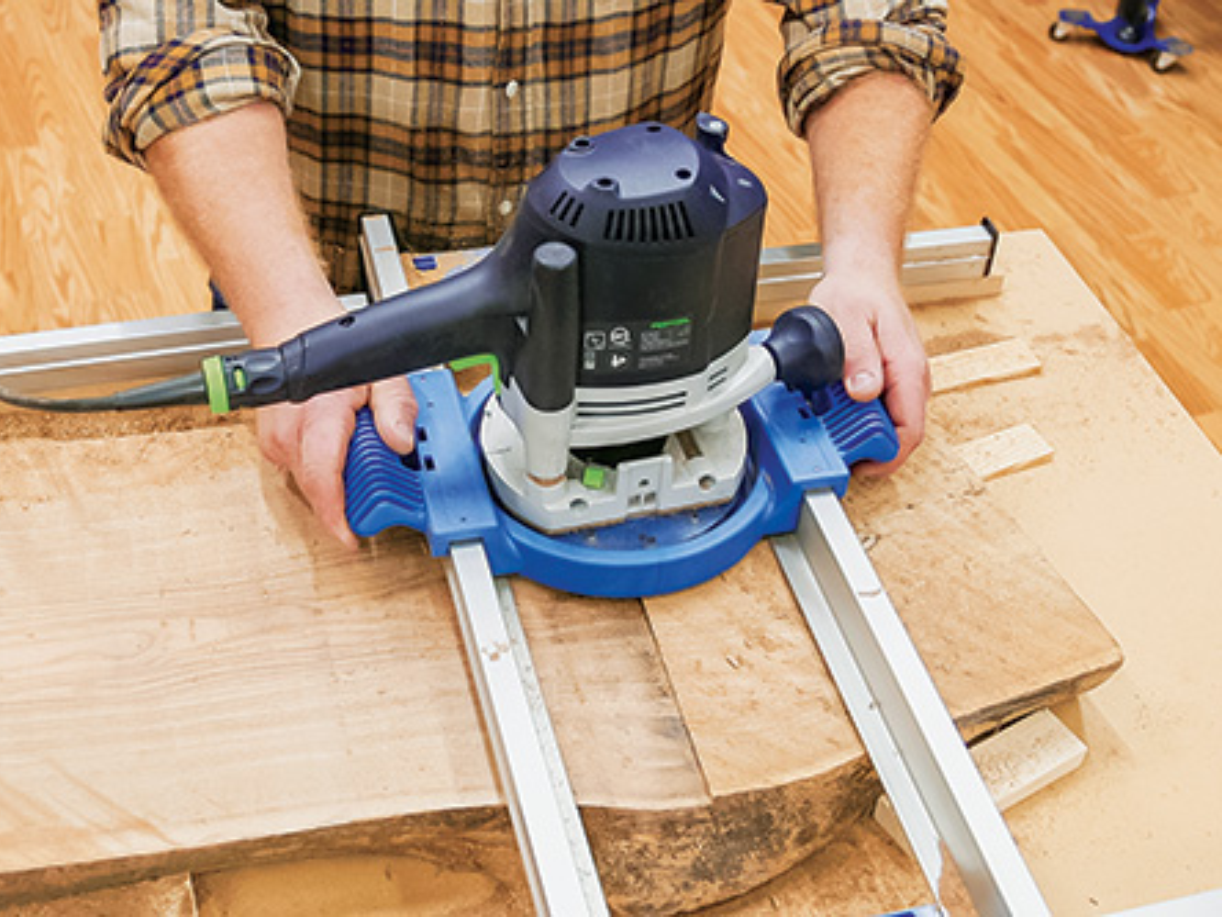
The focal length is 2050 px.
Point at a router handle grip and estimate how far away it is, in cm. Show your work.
Location: (807, 348)
Endpoints: (791, 309), (821, 386)
Apparent size = √((821 - 791)² + (386 - 309)²) = 83 px
Actual size ≈ 5.7 cm
Depth = focal length × actual size / apparent size = 2050 × 5.7 / 83 = 140.8 cm
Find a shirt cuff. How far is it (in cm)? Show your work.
Location: (194, 86)
Endpoints: (105, 122), (290, 56)
Apparent size = √((290 - 105)² + (122 - 56)²) = 196 px
Actual size ≈ 14.2 cm
Depth = focal length × actual size / apparent size = 2050 × 14.2 / 196 = 148.5 cm
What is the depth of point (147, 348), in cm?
158.1
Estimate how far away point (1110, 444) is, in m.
1.576
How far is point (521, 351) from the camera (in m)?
1.283
